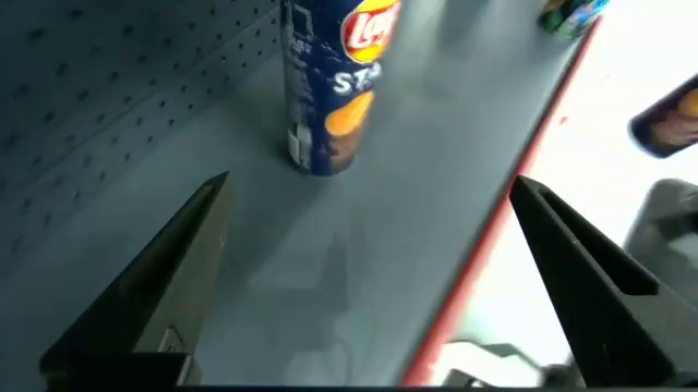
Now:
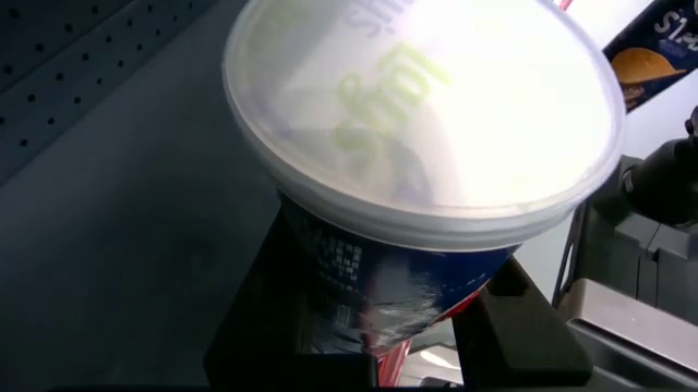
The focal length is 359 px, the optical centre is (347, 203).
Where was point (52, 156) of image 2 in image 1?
[221, 105]
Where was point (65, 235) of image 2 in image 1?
[231, 163]
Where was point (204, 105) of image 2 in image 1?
hidden
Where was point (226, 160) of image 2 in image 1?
hidden
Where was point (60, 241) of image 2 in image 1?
[227, 166]
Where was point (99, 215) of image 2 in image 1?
[254, 153]
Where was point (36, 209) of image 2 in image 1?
[211, 142]
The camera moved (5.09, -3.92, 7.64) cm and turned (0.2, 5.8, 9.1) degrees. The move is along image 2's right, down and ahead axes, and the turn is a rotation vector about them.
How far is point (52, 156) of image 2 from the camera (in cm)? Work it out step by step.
Match in image 1: (221, 105)
Lens distortion: small
Corrected for the turn = (221, 105) rotated by (-0.2, -5.8, -9.1) degrees = (164, 127)
Shift in x = 164 − 52 = 112 px
Pixels from centre = 164 − 347 = -183 px
Depth = (focal length × move right − pixels from centre × move ahead) / shift = (359 × 5.09 − (-183) × 7.64) / 112 = (1827.31 − (-1398.12)) / 112 = 3225.43 / 112 = 28.8 cm
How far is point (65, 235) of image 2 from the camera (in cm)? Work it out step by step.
Match in image 1: (231, 163)
Lens distortion: small
Corrected for the turn = (231, 163) rotated by (-0.2, -5.8, -9.1) degrees = (184, 185)
Shift in x = 184 − 65 = 119 px
Pixels from centre = 184 − 347 = -163 px
Depth = (focal length × move right − pixels from centre × move ahead) / shift = (359 × 5.09 − (-163) × 7.64) / 119 = (1827.31 − (-1245.32)) / 119 = 3072.63 / 119 = 25.8 cm
